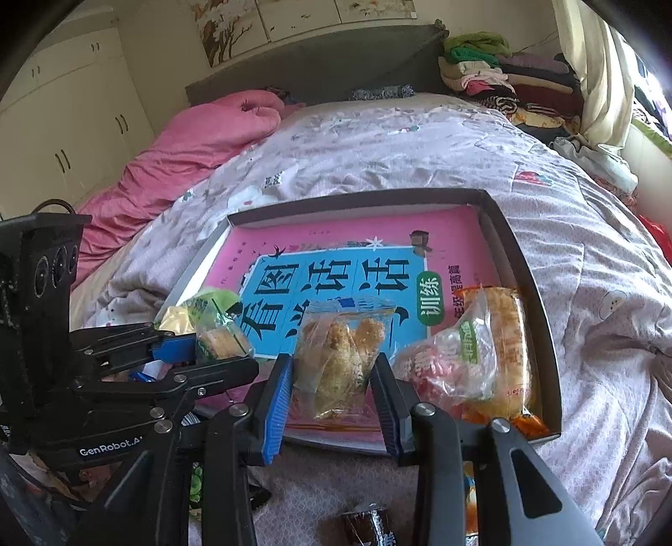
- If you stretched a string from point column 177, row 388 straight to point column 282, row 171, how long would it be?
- Approximately 445 mm
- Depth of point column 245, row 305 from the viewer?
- Approximately 226 mm
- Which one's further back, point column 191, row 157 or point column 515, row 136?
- Point column 191, row 157
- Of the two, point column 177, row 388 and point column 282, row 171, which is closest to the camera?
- Point column 177, row 388
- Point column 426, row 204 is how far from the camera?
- Approximately 239 mm
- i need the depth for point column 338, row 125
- Approximately 655 mm
